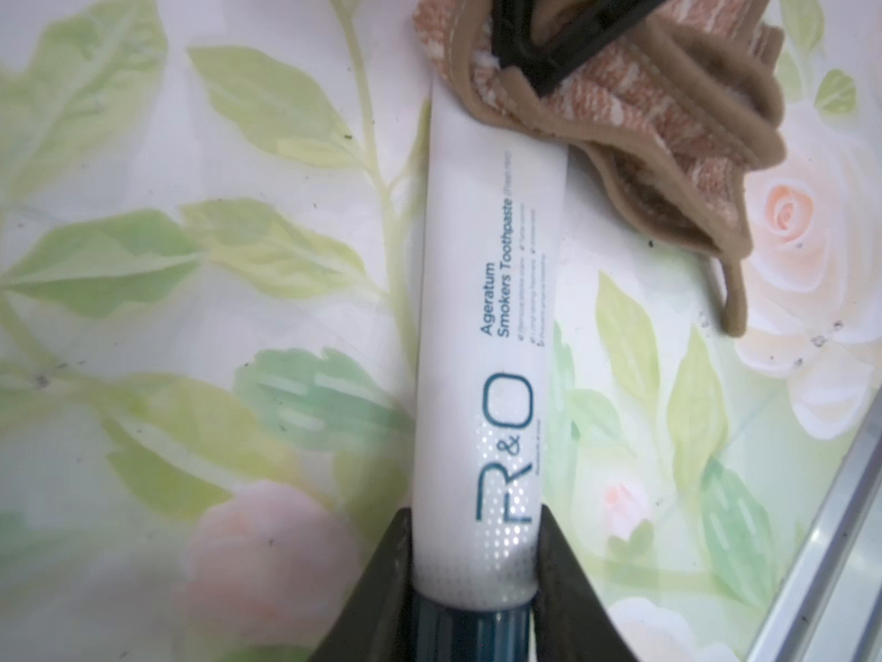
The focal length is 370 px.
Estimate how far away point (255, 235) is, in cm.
9.1
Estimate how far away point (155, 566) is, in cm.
7.8
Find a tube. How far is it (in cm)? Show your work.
Position in the image: (495, 173)
Endpoints: (419, 370), (548, 376)
Apparent span = sqrt((548 - 419)^2 + (376 - 370)^2) = 129 px
Actual span ≈ 3.3 cm
Distance from the camera = focal length * actual span / apparent span = 370 * 3.3 / 129 = 9.5 cm
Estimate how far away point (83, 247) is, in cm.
8.2
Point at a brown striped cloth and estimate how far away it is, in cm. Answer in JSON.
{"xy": [668, 106], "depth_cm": 10.6}
